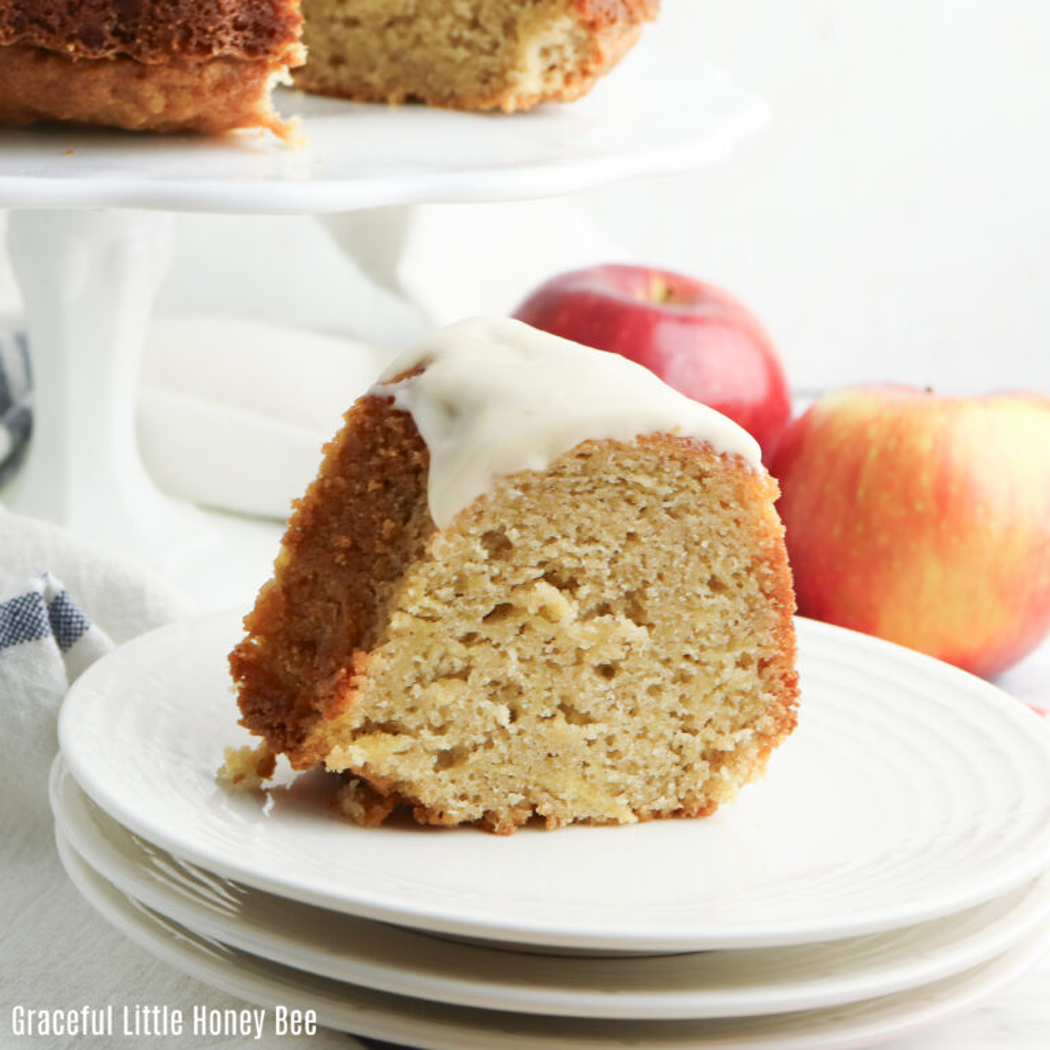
The distance from the camera to the slice of bundt cake at (527, 595) is 41.4 centimetres.
Going straight from the slice of bundt cake at (527, 595) to pixel (153, 372) covers 30.8 centimetres.
Pixel (712, 812) has a depth from the camera of 42.6 centimetres.
Between the red apple at (673, 337) and the cream cheese icing drip at (532, 405), the distance is 22.7 centimetres.
The distance from the camera to the cream cheese icing drip at (532, 405) is 40.9 centimetres.
The red apple at (673, 337) appears at a camera distance of 63.2 centimetres.
From where the picture was taken, pixel (402, 544) is about 42.1 centimetres away.
Between pixel (592, 779) and pixel (153, 372), the lens is nearest to pixel (592, 779).
